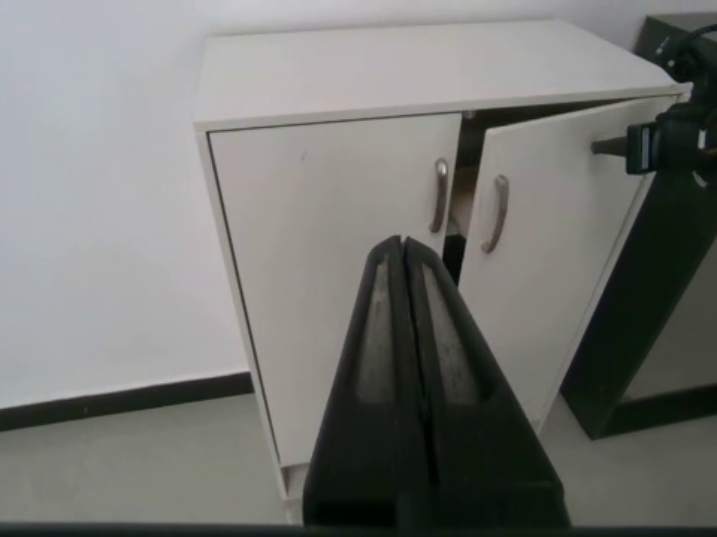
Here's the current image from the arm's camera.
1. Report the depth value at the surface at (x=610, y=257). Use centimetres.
About 78.1 cm.
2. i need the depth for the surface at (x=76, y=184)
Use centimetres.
Close to 81.5 cm.
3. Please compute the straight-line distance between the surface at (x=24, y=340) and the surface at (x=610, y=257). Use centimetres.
I'd say 114.7 cm.
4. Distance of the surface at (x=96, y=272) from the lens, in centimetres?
The surface at (x=96, y=272) sits about 93.8 cm away.
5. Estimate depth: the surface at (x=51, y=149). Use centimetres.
Roughly 76.9 cm.
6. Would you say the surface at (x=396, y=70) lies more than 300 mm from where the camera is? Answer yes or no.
yes
